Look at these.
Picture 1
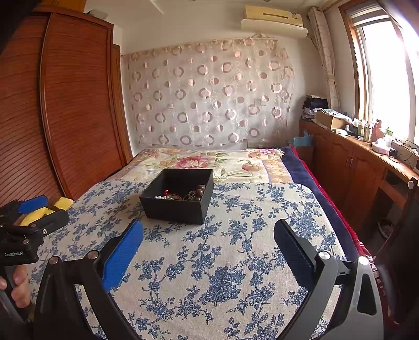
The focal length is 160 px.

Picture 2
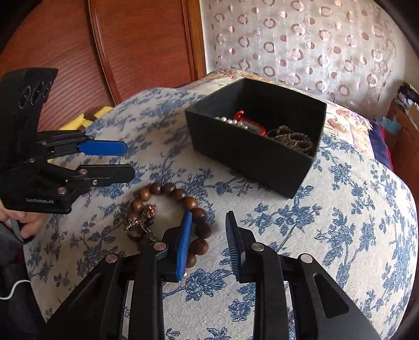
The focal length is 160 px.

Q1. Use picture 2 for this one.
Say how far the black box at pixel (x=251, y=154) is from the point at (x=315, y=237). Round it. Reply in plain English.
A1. The straight-line distance between the black box at pixel (x=251, y=154) and the point at (x=315, y=237) is 0.1 metres.

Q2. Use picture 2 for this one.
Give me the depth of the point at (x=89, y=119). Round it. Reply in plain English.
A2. The depth of the point at (x=89, y=119) is 0.5 metres.

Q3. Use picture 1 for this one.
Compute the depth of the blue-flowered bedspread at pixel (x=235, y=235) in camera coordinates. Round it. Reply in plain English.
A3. The blue-flowered bedspread at pixel (x=235, y=235) has a depth from the camera of 0.3 metres.

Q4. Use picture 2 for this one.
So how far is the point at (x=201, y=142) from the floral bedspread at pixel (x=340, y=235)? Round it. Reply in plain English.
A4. The distance separating the point at (x=201, y=142) and the floral bedspread at pixel (x=340, y=235) is roughly 0.2 metres.

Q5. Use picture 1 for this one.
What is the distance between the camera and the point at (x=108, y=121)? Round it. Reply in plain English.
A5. From the lens, the point at (x=108, y=121) is about 1.1 metres away.

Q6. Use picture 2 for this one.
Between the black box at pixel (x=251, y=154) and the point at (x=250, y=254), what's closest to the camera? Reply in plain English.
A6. Between the black box at pixel (x=251, y=154) and the point at (x=250, y=254), the one that comes first in depth is the point at (x=250, y=254).

